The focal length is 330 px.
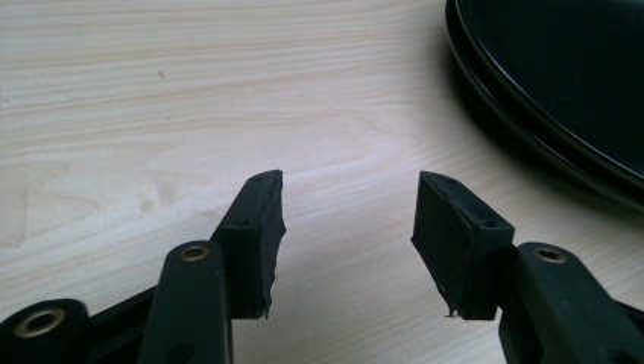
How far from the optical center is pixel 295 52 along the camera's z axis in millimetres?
190

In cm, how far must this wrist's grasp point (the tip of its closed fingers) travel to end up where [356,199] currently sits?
3.4

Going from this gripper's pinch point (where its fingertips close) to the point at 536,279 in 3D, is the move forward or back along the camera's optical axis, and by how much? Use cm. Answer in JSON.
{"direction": "back", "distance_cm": 5.3}

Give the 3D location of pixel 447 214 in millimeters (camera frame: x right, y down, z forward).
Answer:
(31, 8, 81)

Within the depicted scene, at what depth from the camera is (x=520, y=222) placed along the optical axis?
0.156 metres

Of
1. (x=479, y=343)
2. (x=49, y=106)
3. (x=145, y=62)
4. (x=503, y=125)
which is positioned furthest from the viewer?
(x=503, y=125)

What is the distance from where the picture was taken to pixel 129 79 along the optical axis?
160 mm

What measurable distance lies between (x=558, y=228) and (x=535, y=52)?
11.2 centimetres

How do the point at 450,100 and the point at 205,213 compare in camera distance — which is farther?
the point at 450,100

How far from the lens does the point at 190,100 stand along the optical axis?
0.524 feet

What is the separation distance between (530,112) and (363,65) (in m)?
0.092

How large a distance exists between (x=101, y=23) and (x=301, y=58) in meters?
0.109

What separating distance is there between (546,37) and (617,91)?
5.3cm

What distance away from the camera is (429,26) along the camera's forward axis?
0.229 metres

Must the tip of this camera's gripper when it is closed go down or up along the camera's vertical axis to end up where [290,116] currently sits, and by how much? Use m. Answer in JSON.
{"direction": "up", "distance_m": 0.041}

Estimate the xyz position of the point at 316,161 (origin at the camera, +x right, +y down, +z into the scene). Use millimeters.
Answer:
(-3, -10, 154)

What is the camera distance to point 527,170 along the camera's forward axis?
174mm

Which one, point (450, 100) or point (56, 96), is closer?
point (56, 96)

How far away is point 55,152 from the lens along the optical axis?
0.443 ft

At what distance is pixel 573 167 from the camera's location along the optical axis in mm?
151

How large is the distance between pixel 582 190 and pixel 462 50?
3.86 inches

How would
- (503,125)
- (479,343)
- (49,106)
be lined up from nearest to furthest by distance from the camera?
(479,343)
(49,106)
(503,125)

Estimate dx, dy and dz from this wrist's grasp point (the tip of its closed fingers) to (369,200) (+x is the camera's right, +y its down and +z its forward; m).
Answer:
(0.012, 0.001, 0.034)

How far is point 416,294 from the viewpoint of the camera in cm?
13.0

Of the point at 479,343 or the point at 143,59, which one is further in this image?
the point at 143,59

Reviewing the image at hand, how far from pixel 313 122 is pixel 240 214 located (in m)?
0.097

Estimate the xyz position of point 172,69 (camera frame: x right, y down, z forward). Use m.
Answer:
(-0.077, -0.058, 0.168)
